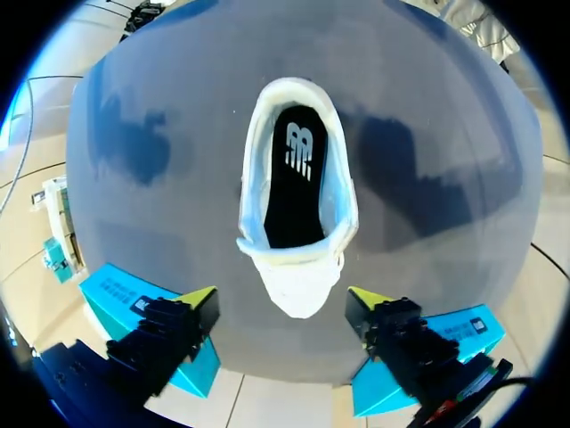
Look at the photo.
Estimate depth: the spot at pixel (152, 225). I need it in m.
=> 0.295 metres.
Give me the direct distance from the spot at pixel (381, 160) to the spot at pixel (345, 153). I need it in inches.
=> 4.1 inches.
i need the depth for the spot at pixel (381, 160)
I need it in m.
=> 0.213 metres.
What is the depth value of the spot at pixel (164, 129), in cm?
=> 23.6 centimetres.
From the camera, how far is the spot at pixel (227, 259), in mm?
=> 290 millimetres.
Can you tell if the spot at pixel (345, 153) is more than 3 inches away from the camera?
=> Yep.
